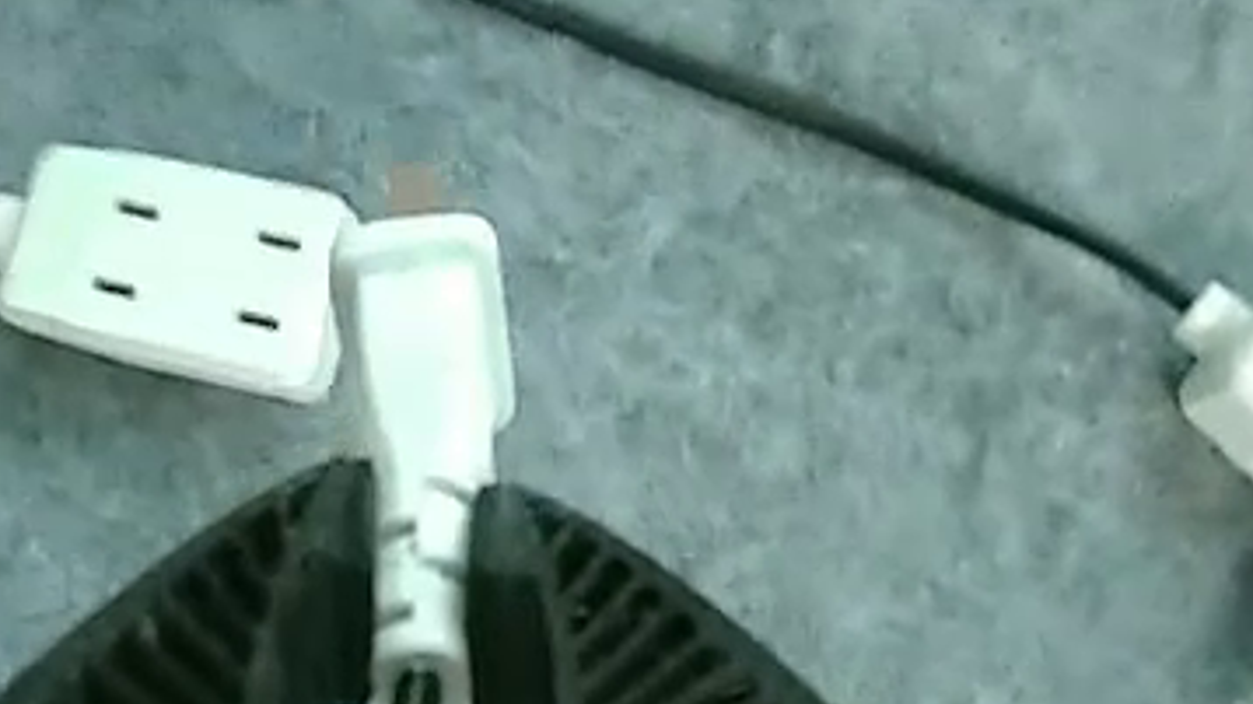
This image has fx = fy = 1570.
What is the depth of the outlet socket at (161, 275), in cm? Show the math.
True size ≈ 3.0 cm
Endpoints: (143, 364), (185, 162)
Apparent size = √((185 − 143)² + (364 − 162)²) = 206 px
Depth = focal length × true size / apparent size = 1570 × 3.0 / 206 = 22.9 cm
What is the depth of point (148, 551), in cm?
23.6
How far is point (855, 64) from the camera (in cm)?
25.6
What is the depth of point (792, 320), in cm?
24.6
